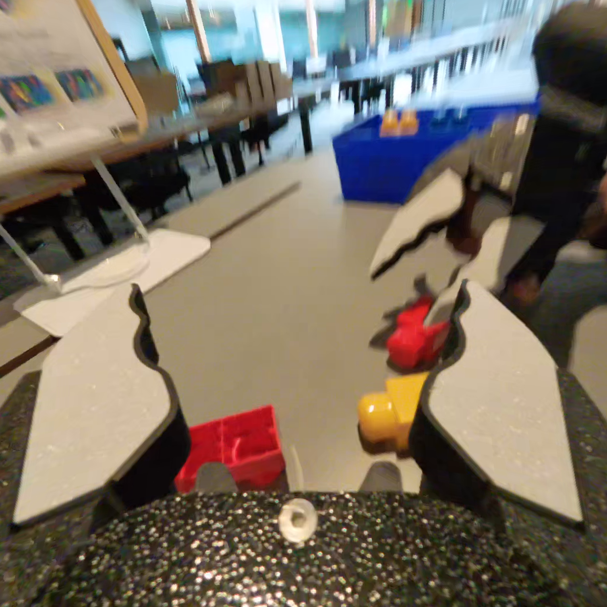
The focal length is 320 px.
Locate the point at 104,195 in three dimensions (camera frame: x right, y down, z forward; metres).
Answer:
(-1.222, -0.669, 1.971)

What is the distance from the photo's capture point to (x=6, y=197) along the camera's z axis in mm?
1268

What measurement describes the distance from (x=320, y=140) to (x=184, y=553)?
4.616 meters

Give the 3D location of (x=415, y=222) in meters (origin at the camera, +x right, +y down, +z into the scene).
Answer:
(0.080, -0.059, 0.232)

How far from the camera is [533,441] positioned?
6.7cm

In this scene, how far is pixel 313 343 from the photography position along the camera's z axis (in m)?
0.289

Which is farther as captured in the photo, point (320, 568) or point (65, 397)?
point (65, 397)

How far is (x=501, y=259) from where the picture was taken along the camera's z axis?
0.206 meters

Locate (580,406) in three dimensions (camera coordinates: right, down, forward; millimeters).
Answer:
(63, 23, 75)

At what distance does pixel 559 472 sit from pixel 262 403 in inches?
8.13

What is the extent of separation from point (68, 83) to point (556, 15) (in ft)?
1.625

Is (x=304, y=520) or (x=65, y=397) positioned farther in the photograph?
(x=65, y=397)

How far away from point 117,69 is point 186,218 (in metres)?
0.224

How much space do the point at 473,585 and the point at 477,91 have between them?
374.5 centimetres

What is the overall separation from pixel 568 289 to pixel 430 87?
5709 mm

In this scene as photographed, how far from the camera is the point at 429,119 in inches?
22.65

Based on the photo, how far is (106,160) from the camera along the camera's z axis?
1.460 metres

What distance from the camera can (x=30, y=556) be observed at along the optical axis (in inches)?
1.92

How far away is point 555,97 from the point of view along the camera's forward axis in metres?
0.181

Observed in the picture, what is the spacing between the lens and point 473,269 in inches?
8.29
